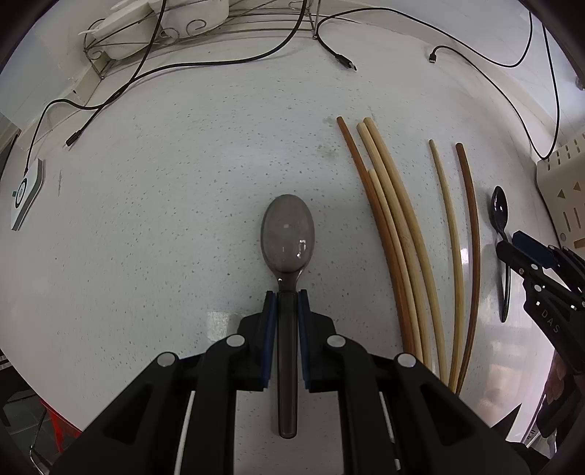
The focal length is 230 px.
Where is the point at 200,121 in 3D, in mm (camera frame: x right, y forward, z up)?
(-72, 152, 101)

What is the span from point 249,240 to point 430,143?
17.3 cm

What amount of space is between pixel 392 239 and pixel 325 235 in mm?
45

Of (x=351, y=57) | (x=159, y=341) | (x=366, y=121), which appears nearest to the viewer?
(x=159, y=341)

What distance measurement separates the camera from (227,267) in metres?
0.13

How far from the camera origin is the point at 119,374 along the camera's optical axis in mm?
115

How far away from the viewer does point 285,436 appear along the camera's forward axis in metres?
0.11

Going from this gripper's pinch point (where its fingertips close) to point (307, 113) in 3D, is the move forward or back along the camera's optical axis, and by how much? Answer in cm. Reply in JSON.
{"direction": "forward", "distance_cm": 2.5}

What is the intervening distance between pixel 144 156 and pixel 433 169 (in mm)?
238

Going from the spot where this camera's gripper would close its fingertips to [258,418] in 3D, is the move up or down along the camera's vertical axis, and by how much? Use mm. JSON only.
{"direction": "down", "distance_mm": 82}

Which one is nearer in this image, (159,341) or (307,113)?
(159,341)

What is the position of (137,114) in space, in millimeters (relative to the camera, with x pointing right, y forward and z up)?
(-149, 154, 128)

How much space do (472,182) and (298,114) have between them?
0.17 metres

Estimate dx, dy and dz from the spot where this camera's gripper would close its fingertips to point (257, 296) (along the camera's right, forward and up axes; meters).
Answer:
(-0.019, 0.001, 0.004)

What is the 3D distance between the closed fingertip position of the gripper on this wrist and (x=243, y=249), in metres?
0.04

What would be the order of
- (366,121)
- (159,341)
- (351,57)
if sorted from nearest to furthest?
(159,341)
(366,121)
(351,57)

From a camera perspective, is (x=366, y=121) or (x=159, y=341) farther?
(x=366, y=121)

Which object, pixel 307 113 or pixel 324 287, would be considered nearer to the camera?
pixel 324 287

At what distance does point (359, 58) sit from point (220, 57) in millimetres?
151

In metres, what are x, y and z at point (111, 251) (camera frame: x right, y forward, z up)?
(-0.136, 0.132, -0.005)

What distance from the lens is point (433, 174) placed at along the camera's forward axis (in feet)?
0.49

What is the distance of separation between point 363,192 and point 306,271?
6.6 centimetres

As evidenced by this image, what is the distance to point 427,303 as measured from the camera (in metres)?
0.13

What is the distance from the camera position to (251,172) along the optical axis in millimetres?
145

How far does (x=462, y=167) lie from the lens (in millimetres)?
152

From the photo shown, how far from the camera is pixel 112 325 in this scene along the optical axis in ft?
0.40

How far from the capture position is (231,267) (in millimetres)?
134
